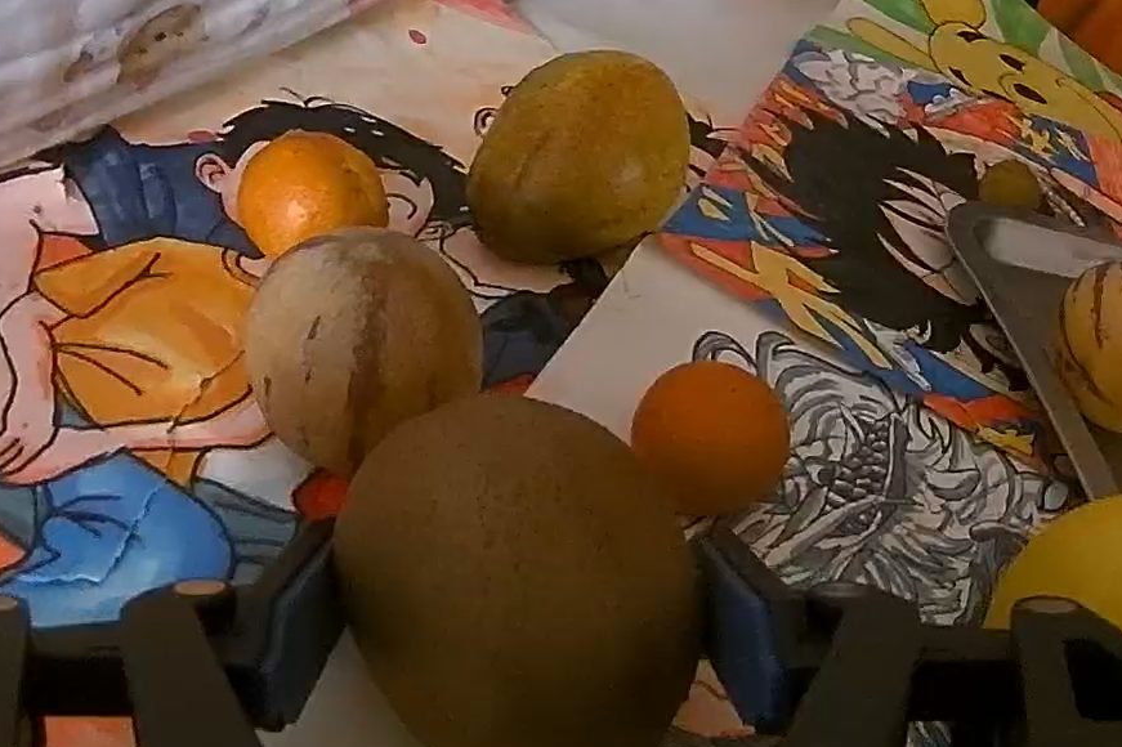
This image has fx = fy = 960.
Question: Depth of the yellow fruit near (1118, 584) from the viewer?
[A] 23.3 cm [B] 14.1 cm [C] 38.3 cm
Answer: [B]

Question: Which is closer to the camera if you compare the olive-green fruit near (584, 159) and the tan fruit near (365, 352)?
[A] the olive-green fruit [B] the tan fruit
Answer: [B]

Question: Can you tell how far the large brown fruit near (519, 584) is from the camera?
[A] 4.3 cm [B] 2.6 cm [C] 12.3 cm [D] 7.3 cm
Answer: [C]

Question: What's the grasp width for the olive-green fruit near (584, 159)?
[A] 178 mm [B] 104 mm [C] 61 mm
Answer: [C]

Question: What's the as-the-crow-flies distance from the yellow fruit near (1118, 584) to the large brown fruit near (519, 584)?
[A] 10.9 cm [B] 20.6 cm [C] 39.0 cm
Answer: [A]

